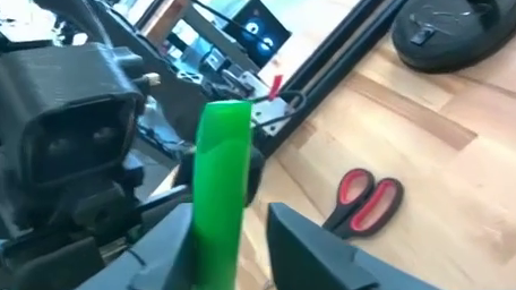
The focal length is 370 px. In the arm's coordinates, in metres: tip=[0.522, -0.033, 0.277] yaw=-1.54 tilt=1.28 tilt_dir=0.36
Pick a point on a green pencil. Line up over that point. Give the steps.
Green pencil: at (224, 127)
Spot straight below the gripper: below the picture
Gap right in the picture ≈ 0.023 m
Gap up in the picture ≈ 0.000 m
Picture right, in the arm's axes = (cos(yaw), sin(yaw)) = (cos(-1.54), sin(-1.54)) = (0.031, -1.000)
Picture up, in the arm's axes = (-sin(yaw), cos(yaw)) = (1.000, 0.031)
Move = gap right × picture right + gap up × picture up = 0.023 × (0.031, -1.000) + 0.000 × (1.000, 0.031) = (0.001, -0.023) m
Goal = tip + move = (0.522, -0.033) + (0.001, -0.023) = (0.523, -0.056) m
Length of the move = √(0.001² + (-0.023)²) = 0.023 m
Lined up already (within 0.02 m)? 0.023 ≥ 0.02, so no
